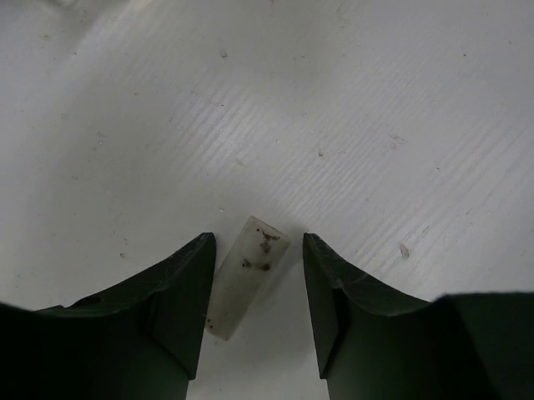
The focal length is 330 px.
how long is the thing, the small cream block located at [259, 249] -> 5.7 centimeters
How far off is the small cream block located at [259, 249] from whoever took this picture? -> 14.3 centimeters
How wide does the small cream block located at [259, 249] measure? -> 2.0 centimeters
